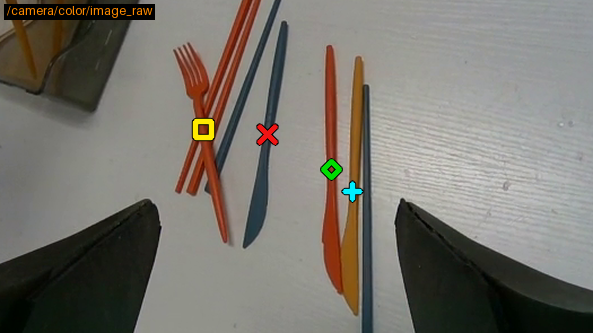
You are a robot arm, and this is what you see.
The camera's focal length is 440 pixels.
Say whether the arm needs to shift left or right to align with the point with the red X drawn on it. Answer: left
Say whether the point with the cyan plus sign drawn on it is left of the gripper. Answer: nope
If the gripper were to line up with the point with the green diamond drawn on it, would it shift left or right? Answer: right
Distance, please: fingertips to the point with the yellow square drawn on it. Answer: about 239 mm
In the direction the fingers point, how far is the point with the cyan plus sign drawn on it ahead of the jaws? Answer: about 107 mm
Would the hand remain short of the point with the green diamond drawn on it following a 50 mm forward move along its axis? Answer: yep
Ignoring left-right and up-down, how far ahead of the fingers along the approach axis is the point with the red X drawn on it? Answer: about 161 mm
